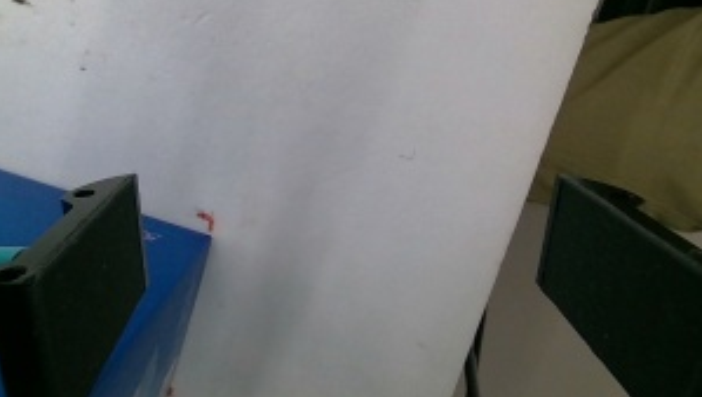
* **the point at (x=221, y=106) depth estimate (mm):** 237
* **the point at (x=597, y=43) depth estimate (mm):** 397
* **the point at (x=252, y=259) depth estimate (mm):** 251
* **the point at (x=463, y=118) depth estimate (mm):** 245
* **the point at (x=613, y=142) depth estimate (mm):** 380
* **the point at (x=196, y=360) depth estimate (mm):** 259
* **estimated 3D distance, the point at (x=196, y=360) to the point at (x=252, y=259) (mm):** 63
